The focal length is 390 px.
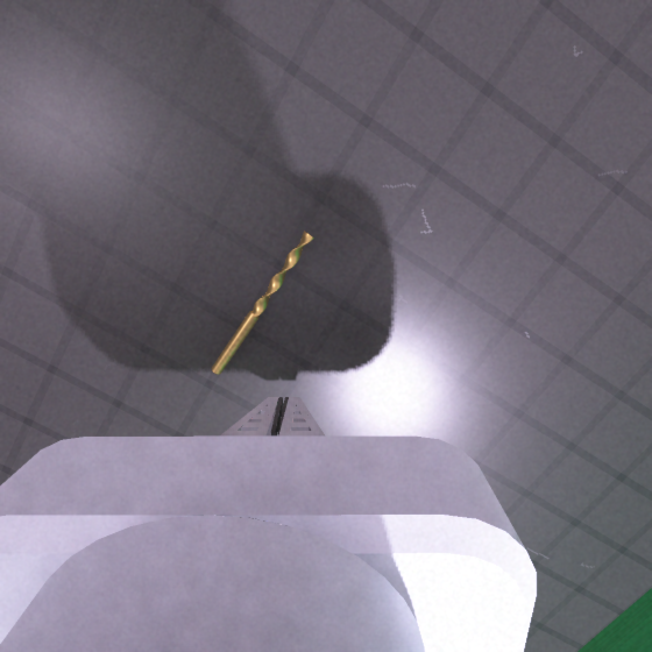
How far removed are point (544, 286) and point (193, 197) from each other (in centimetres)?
14.3

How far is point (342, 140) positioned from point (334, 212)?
0.084ft

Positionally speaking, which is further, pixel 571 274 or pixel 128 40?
pixel 571 274

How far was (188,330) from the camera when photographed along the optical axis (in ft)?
0.540

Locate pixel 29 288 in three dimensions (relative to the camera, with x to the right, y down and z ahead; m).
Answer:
(-0.122, -0.016, 0.160)

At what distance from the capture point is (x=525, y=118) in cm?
13.9

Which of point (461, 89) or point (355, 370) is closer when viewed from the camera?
point (461, 89)

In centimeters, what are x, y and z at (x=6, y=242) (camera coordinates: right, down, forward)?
(-12.7, -3.3, 15.5)

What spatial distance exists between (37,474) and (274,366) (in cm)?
9.8

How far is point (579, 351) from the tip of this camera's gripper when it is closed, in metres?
0.126

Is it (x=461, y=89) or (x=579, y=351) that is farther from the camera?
(x=579, y=351)

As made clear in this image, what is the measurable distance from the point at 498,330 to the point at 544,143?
0.072 metres

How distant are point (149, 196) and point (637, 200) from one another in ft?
0.608

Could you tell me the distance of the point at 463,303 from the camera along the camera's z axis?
0.159 metres

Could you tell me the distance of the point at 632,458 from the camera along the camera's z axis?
0.588 feet

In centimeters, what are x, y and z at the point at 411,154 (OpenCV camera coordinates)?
(3.2, -6.3, 14.3)

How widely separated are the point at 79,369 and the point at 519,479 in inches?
8.14

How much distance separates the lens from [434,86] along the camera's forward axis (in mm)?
137

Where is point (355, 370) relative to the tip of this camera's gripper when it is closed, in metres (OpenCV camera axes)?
(0.030, -0.012, 0.009)

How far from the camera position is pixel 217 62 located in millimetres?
136

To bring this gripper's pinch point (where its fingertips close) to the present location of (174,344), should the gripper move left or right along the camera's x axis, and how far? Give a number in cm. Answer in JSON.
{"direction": "left", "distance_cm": 4.8}

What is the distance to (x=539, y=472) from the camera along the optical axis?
182mm

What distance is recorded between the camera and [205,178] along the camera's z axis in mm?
147

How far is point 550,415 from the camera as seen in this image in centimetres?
17.3
